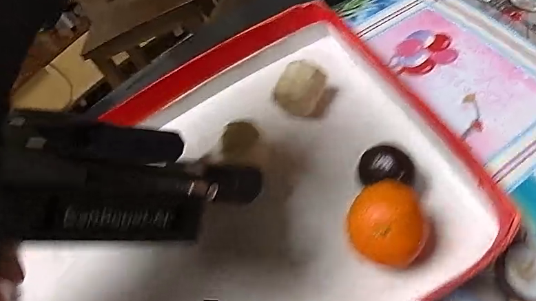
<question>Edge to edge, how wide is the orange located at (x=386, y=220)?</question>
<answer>3.5 cm</answer>
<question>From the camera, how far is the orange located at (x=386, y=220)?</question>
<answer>17.3 cm</answer>
